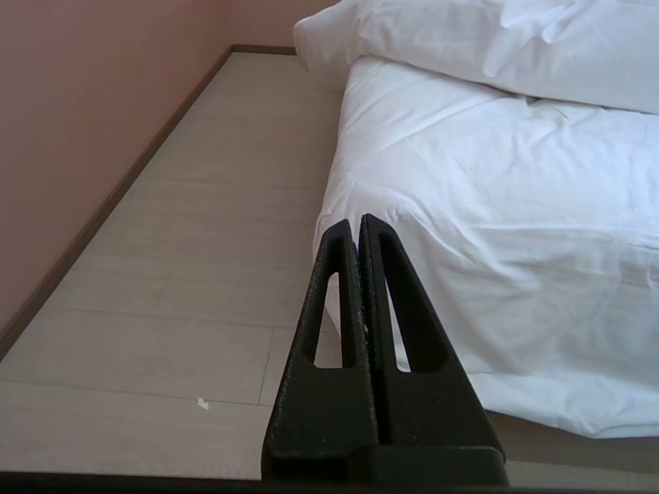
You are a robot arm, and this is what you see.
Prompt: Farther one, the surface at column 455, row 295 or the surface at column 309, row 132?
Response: the surface at column 309, row 132

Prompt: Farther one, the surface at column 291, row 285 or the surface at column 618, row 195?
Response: the surface at column 291, row 285

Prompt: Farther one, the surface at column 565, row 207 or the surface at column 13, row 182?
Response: the surface at column 13, row 182

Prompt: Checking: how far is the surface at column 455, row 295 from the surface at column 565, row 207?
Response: 14.2 cm

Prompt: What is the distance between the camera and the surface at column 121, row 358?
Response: 91.7 cm

